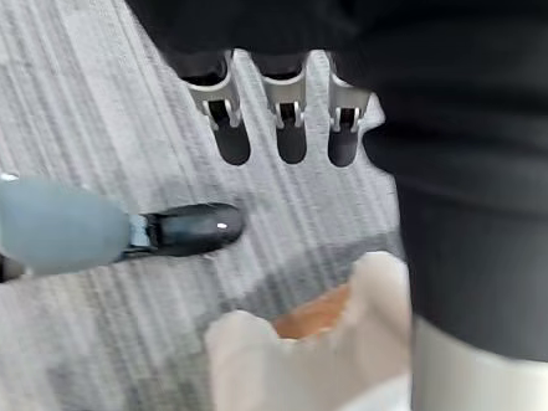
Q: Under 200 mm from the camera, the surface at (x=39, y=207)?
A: no
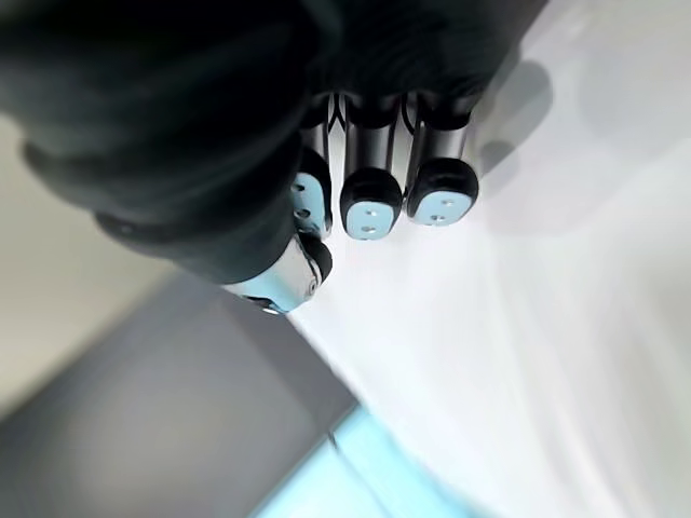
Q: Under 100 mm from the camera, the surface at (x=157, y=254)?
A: yes
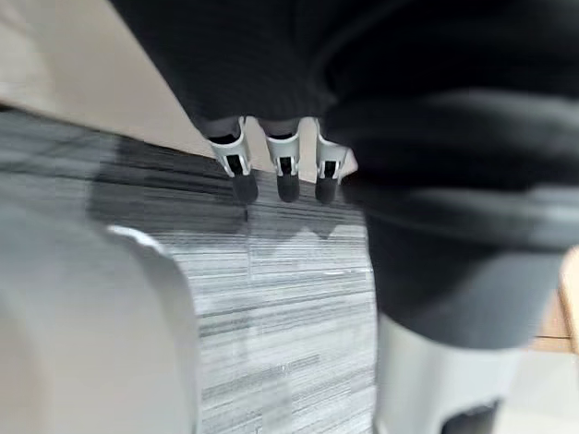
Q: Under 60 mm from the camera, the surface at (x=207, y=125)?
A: no
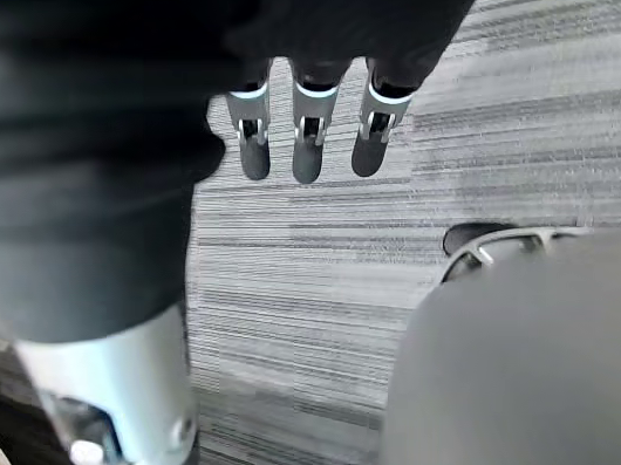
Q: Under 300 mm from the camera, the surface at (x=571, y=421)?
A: yes
